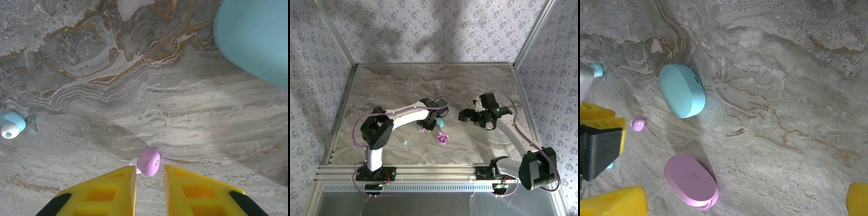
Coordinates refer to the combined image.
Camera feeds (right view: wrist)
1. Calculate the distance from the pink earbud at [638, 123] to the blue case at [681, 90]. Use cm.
11.4 centimetres
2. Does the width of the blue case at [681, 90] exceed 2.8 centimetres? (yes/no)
yes
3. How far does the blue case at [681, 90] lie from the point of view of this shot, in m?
0.223 metres
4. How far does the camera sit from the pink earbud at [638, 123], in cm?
29.6 centimetres
